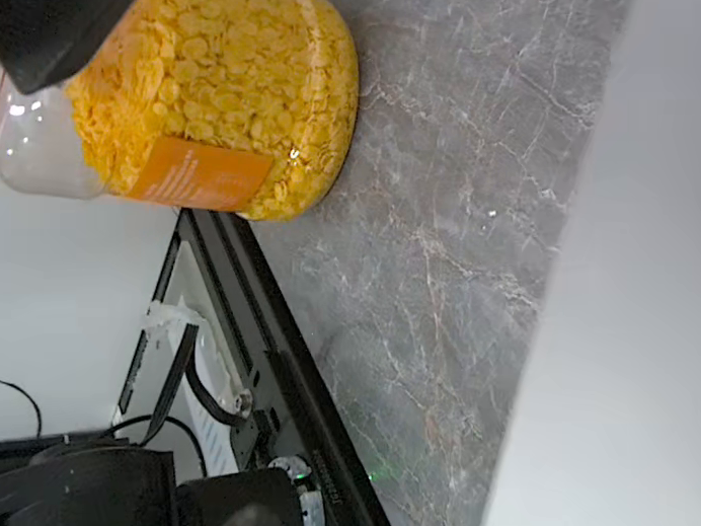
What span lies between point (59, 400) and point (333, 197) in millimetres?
397

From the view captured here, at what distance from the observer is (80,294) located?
654 millimetres

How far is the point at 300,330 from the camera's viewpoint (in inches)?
17.33

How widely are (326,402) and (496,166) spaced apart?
0.579 ft

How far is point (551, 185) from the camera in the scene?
0.27 meters

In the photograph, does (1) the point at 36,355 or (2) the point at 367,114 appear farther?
(1) the point at 36,355

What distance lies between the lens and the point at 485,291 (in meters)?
0.30

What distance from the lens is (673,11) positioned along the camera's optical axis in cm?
21.6

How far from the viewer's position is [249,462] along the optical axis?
43.9 centimetres

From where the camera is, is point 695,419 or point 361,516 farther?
point 361,516

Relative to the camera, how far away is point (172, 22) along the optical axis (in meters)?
0.35

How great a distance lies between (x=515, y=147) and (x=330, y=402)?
0.19 metres

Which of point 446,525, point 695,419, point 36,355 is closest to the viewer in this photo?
point 695,419

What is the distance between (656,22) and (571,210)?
0.07 metres

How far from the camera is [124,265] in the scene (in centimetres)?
65.4

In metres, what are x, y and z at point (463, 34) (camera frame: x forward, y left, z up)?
(0.320, -0.055, 0.104)

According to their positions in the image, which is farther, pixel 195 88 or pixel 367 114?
pixel 367 114

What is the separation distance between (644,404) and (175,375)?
0.29 metres

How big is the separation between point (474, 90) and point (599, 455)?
15.9cm

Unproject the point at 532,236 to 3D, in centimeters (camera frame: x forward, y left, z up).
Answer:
(27.3, -7.5, 1.0)

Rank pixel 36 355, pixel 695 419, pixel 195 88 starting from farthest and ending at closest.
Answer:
pixel 36 355
pixel 195 88
pixel 695 419

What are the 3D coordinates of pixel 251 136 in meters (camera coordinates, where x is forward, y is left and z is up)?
(0.376, 0.049, 0.064)

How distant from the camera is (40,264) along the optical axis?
0.63m
